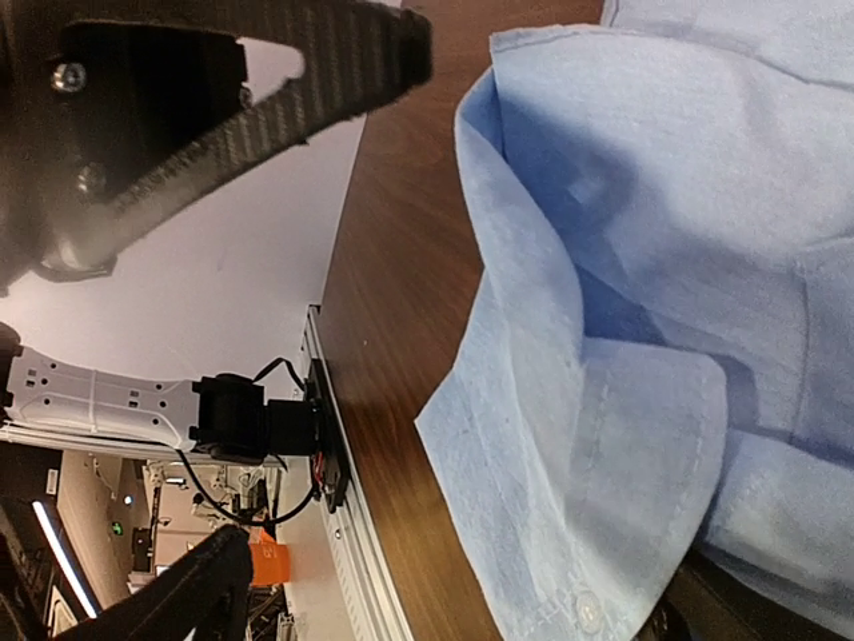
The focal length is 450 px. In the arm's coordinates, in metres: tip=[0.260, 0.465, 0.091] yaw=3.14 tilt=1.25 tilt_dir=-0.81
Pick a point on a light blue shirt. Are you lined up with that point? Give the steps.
Light blue shirt: at (698, 233)
Where the gripper would land, going straight down: (650, 521)
Offset right in the image ≈ 0.047 m
Offset up in the image ≈ 0.071 m
Image right, in the arm's axes = (cos(yaw), sin(yaw)) = (cos(3.14), sin(3.14)) = (-1.000, 0.002)
Image up, in the arm's axes = (-sin(yaw), cos(yaw)) = (-0.002, -1.000)
Move = offset right × image right + offset up × image up = 0.047 × (-1.000, 0.002) + 0.071 × (-0.002, -1.000) = (-0.047, -0.071) m
New position = tip + move = (0.260, 0.465) + (-0.047, -0.071) = (0.213, 0.394) m
Length of the move = √((-0.047)² + (-0.071)²) = 0.085 m
Lined up (within 0.02 m)? 0.085 ≥ 0.02, so no
